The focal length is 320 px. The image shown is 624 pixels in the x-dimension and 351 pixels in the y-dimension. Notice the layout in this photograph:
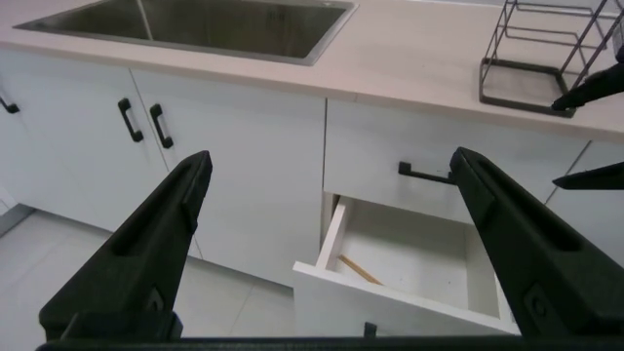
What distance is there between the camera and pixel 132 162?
2.578ft

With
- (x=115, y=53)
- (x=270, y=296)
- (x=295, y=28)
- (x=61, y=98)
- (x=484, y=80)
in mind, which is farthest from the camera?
(x=270, y=296)

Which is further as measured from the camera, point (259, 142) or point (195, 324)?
point (195, 324)

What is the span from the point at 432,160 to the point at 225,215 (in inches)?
20.30

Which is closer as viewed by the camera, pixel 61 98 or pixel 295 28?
pixel 61 98

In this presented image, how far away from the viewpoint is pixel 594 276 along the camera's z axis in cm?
7.3

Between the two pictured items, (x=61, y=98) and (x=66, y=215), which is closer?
(x=61, y=98)

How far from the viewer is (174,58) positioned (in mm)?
574

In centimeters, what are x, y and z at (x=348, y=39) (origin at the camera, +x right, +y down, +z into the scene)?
(8.0, -29.1, 66.3)

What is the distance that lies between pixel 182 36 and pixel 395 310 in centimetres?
97.2

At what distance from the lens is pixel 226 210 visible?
79.5 cm

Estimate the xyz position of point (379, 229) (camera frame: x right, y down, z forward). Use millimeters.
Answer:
(175, 125, 805)

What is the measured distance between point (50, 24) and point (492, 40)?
3.253ft

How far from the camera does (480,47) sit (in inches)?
24.70

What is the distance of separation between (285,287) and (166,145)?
59.4cm

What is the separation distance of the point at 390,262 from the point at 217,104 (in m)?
0.509

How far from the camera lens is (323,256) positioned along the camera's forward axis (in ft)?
1.970

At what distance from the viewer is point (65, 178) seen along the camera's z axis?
36.92 inches

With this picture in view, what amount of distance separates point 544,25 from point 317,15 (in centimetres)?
55.7

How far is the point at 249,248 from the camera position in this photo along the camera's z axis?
878 mm

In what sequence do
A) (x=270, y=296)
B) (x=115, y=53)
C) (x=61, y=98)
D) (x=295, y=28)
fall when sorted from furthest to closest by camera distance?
(x=270, y=296) > (x=295, y=28) > (x=61, y=98) > (x=115, y=53)

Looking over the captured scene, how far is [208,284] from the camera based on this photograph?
1.042 meters

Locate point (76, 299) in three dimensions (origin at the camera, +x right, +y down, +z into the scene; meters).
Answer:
(-0.049, 0.025, 0.068)
